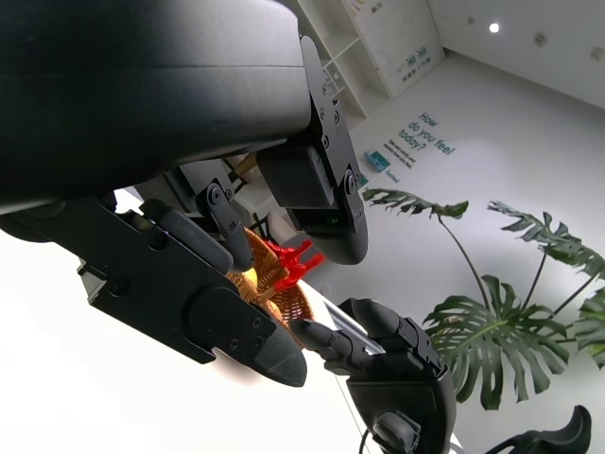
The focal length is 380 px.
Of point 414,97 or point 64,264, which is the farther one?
point 414,97

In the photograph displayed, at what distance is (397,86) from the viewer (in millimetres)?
3539

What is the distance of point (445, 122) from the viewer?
316.3 centimetres

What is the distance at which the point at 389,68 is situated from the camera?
340.7cm

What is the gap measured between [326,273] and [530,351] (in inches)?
67.78

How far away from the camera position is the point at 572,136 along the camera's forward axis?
2.617m

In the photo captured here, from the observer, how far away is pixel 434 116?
10.644ft

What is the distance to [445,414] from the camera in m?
0.296

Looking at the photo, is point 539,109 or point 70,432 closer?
point 70,432

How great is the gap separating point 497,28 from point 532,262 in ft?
5.895

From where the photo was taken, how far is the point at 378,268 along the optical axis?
111.59 inches

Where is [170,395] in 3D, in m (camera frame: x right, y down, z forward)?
(-0.119, 0.147, 0.323)

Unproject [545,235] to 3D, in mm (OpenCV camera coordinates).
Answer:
(1181, 42, 1842)

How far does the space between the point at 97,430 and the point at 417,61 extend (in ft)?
12.523

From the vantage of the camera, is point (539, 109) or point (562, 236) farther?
point (539, 109)

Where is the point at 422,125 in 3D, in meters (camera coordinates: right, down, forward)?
(0.998, -0.884, 3.261)

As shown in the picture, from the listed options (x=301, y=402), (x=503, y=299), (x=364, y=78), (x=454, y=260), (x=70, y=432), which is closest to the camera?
(x=70, y=432)

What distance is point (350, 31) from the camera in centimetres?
319.3

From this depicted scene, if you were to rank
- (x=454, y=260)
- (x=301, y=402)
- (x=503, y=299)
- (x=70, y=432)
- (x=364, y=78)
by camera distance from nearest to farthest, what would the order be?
(x=70, y=432) → (x=301, y=402) → (x=503, y=299) → (x=454, y=260) → (x=364, y=78)

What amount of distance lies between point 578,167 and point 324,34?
2201 millimetres

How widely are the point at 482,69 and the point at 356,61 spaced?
3.619ft

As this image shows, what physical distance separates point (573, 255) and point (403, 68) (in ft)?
7.805

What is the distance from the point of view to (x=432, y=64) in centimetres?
356.6
